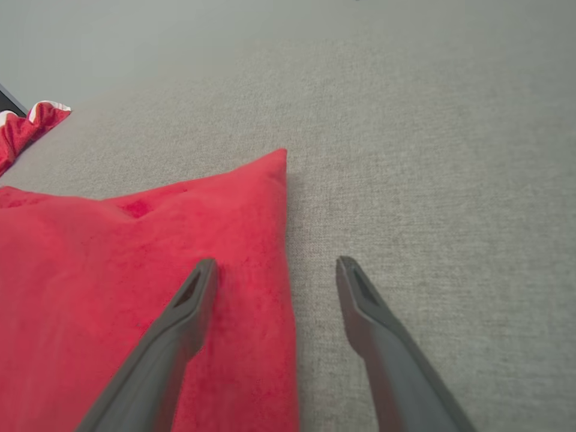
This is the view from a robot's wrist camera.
the red cloth @ 99,270 distance from lens: 12.2 centimeters
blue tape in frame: No
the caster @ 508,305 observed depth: Can't see any caster
measured depth of the spot at 51,339: 11.3 centimeters
camera-to-spot at 546,182 distance: 11.1 centimeters
